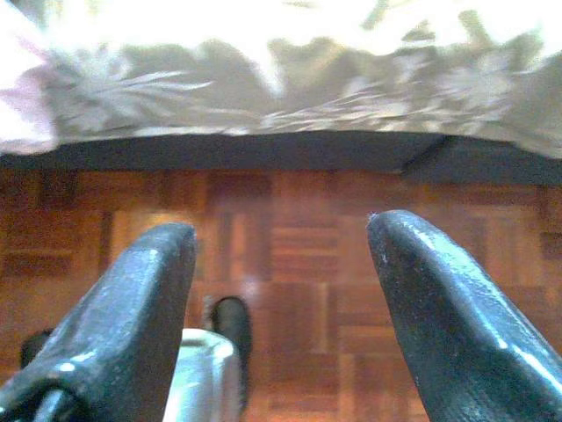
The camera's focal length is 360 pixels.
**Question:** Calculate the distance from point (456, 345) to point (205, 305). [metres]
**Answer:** roughly 0.672 metres

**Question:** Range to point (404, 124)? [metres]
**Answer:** roughly 0.450 metres

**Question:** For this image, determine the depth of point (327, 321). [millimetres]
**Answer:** roughly 678 millimetres

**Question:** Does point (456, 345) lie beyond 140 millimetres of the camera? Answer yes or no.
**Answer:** no

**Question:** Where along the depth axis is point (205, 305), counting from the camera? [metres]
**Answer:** roughly 0.689 metres

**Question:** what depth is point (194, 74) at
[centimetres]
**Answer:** roughly 34.7 centimetres

